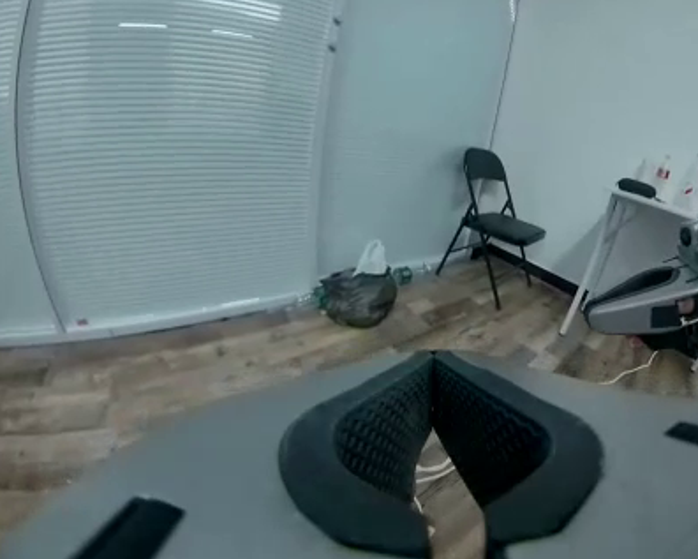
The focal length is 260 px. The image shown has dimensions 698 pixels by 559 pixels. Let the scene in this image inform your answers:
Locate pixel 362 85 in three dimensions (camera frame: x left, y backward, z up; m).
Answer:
(-0.011, -0.911, 0.776)

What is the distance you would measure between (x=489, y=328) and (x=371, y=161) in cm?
95.8

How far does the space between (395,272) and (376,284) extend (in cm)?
32.9

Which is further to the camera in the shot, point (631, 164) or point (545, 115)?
point (545, 115)

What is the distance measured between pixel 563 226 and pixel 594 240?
21.8 cm

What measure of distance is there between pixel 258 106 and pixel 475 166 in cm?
111.0

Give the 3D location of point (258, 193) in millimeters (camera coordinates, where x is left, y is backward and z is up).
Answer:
(356, -1000, 313)

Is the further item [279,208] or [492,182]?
[492,182]

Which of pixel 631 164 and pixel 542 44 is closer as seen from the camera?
pixel 631 164

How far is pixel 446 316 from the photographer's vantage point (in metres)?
1.232

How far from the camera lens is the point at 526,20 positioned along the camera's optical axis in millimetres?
894

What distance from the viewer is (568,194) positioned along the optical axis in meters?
1.163

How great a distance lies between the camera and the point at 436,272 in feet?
5.202

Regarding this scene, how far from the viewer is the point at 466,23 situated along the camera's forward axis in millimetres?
858

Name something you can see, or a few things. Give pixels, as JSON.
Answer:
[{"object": "blind-covered glass wall", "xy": [184, 90]}]

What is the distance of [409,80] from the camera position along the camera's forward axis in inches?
37.74

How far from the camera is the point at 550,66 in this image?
96.6 centimetres

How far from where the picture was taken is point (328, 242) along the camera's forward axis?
124.9 centimetres
